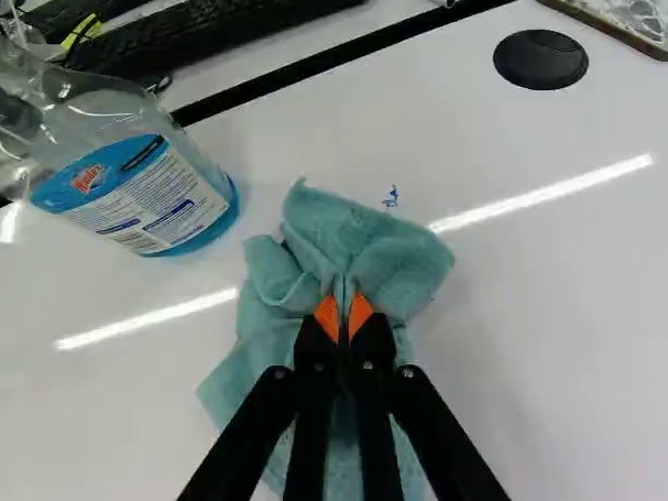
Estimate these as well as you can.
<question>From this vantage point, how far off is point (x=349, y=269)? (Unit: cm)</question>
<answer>roughly 15.9 cm</answer>
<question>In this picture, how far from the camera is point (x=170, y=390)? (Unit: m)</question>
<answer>roughly 0.216 m</answer>
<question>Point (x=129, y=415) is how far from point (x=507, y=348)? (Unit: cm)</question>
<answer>roughly 30.6 cm</answer>
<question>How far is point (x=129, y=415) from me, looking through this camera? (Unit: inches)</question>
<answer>roughly 8.4 in</answer>
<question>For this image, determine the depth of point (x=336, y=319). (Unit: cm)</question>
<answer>roughly 14.1 cm</answer>
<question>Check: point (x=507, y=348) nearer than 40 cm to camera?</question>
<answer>yes</answer>
